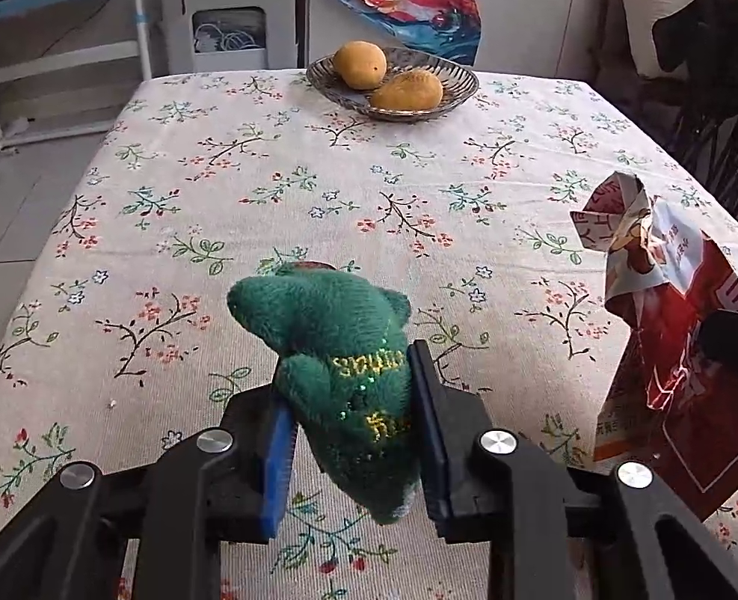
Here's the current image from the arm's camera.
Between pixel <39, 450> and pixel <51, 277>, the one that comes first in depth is pixel <39, 450>.
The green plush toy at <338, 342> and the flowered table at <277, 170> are twenty-two centimetres apart.
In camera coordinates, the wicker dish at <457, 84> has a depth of thirty-eight centimetres.
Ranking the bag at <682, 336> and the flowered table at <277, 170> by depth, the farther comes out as the flowered table.
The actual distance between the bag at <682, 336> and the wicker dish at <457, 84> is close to thirty-three centimetres.
